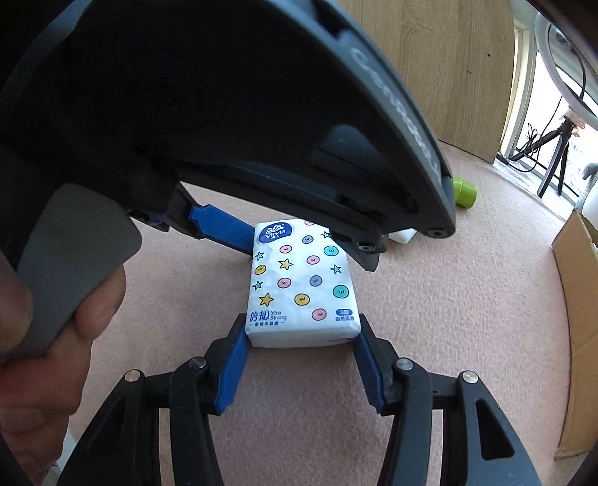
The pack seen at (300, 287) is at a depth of 11.0 cm.
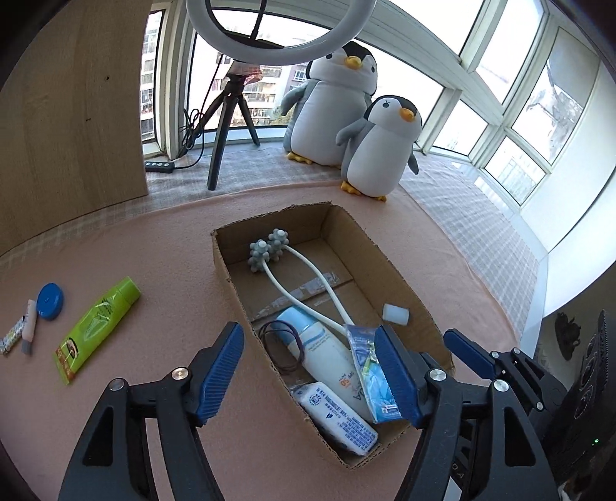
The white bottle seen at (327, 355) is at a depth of 21.9 cm.
